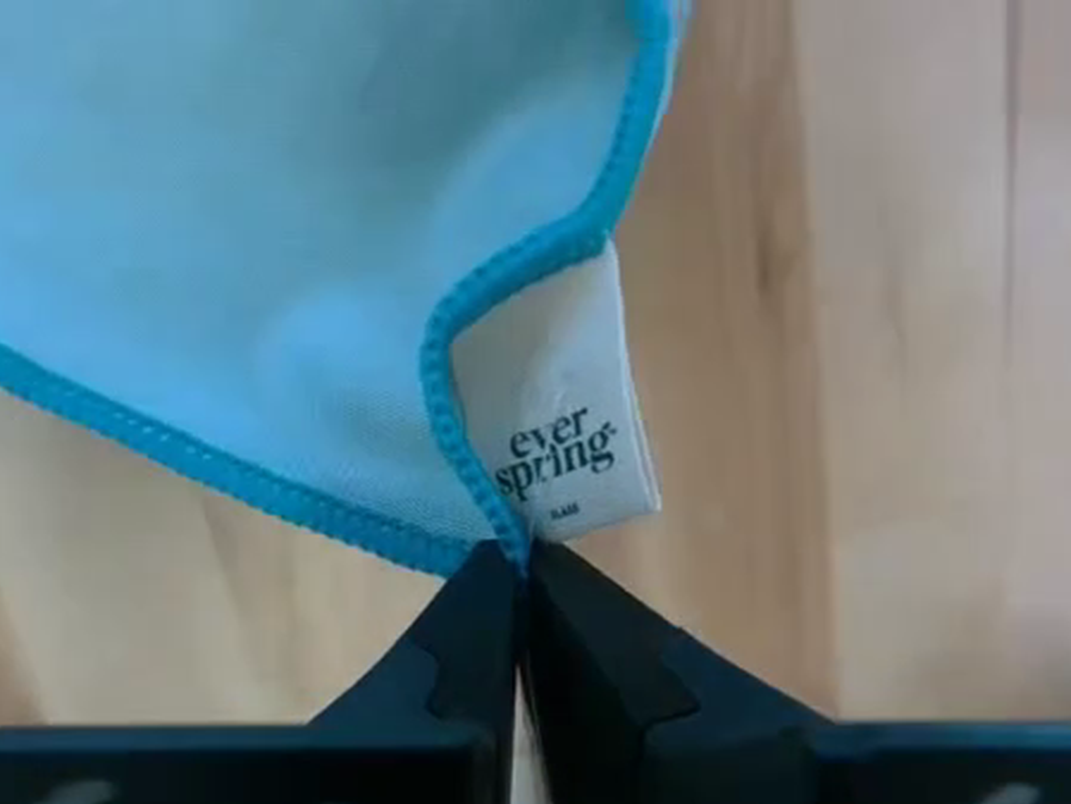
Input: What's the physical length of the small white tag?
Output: 3.7 centimetres
